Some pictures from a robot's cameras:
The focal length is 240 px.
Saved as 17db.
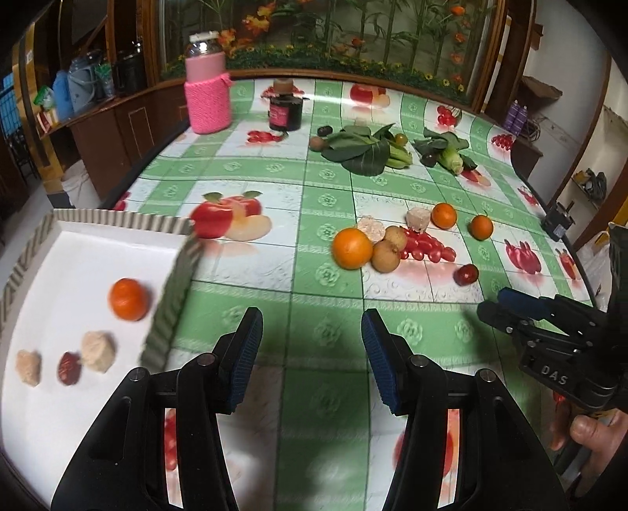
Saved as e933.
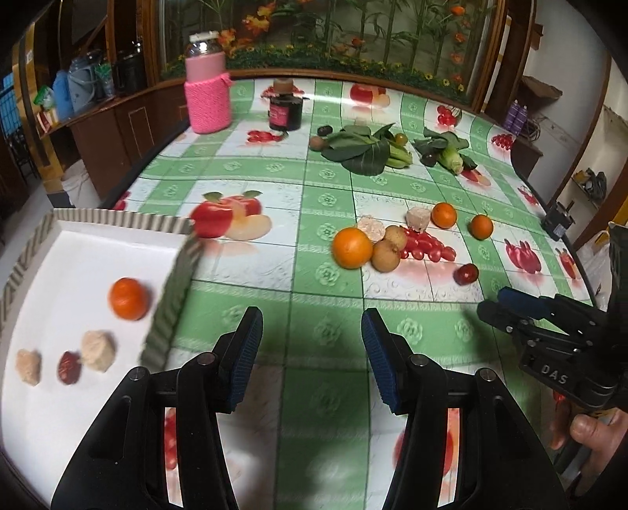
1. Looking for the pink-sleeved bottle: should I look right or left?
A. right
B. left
B
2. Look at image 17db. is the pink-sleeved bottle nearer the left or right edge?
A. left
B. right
A
